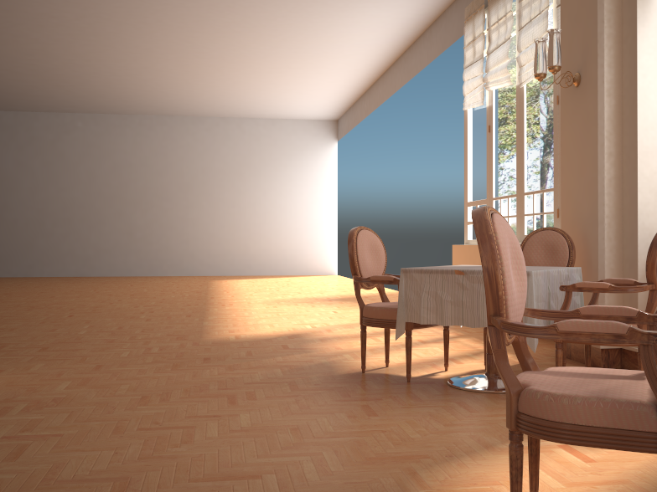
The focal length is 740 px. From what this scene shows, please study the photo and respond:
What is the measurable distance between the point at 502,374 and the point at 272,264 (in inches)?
668

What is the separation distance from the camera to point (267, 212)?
18.9 m

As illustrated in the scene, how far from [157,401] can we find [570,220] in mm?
3078

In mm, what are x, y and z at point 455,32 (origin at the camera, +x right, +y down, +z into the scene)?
(1654, -2790, 9624)

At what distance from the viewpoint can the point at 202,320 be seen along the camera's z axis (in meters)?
7.85

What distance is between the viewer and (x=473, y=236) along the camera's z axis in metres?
8.69

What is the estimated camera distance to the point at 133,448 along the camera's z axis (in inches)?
117

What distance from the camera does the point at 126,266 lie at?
1837cm

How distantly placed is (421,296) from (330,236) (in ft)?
49.2

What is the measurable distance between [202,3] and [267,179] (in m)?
9.17

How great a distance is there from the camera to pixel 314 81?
573 inches

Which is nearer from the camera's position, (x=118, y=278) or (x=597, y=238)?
(x=597, y=238)

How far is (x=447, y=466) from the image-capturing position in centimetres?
273

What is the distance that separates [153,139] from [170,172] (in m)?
0.92

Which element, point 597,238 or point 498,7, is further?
point 498,7

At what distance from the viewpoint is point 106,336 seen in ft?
21.4

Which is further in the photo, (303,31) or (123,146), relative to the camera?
(123,146)

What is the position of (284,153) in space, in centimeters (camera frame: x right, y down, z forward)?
(-112, -236, 1893)

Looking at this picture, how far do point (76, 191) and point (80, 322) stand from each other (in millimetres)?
11296

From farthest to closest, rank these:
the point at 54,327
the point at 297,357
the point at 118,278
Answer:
the point at 118,278, the point at 54,327, the point at 297,357

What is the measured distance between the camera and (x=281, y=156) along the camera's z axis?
1892cm

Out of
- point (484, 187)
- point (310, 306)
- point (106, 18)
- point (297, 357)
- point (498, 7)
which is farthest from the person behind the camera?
point (106, 18)

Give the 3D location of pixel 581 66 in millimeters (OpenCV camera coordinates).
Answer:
(1731, -1227, 5036)
